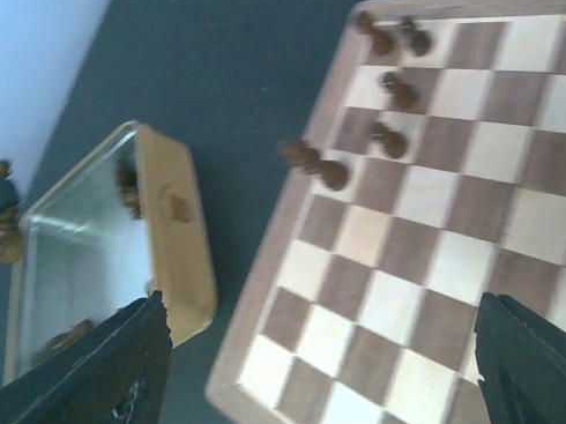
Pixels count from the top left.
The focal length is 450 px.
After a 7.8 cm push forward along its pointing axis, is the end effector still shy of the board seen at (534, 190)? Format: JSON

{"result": true}

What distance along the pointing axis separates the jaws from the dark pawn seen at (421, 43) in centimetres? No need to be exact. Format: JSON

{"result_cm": 20}

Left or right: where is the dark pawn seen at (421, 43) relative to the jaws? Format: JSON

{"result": "right"}

